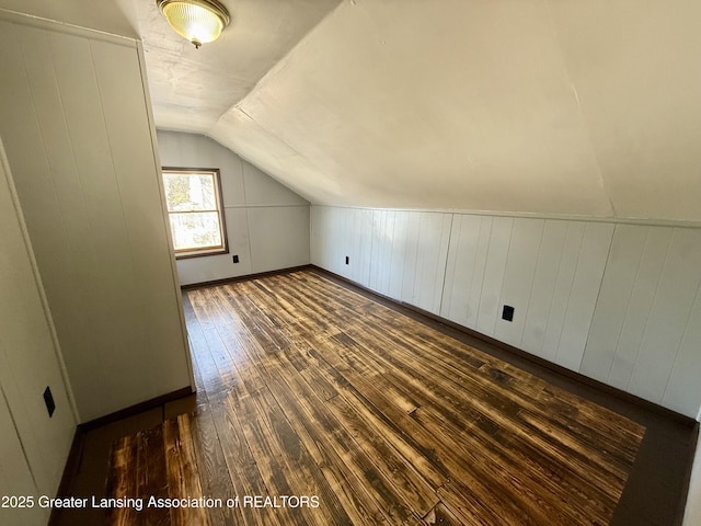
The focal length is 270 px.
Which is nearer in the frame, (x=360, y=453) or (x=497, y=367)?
(x=360, y=453)

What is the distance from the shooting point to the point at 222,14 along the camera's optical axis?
4.06 ft

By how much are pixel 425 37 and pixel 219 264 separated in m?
3.95

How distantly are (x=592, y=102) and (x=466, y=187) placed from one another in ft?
3.55

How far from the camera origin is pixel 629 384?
188cm

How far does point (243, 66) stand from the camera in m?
1.75

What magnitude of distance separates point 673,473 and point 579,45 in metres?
2.09

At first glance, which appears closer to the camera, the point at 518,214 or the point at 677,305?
the point at 677,305

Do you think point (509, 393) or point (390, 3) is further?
point (509, 393)

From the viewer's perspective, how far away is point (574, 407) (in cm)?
183

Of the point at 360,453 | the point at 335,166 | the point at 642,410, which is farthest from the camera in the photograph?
the point at 335,166

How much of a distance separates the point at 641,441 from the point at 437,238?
201 centimetres

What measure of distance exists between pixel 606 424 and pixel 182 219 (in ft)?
15.8

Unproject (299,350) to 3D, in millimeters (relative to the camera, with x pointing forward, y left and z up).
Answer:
(2424, 456, -780)

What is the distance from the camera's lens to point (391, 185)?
268cm

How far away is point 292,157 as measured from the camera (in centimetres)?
303

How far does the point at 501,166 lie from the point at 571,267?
1.01 metres

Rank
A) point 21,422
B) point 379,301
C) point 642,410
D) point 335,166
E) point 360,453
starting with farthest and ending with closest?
point 379,301
point 335,166
point 642,410
point 360,453
point 21,422

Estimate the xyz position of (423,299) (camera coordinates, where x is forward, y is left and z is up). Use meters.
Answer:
(3.14, -0.85, -0.43)

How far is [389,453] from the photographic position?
146 cm

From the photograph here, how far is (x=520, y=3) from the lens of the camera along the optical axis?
90 cm

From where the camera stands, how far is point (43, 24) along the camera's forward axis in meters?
1.21

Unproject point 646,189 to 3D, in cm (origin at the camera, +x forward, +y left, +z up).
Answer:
(146, -160, 40)
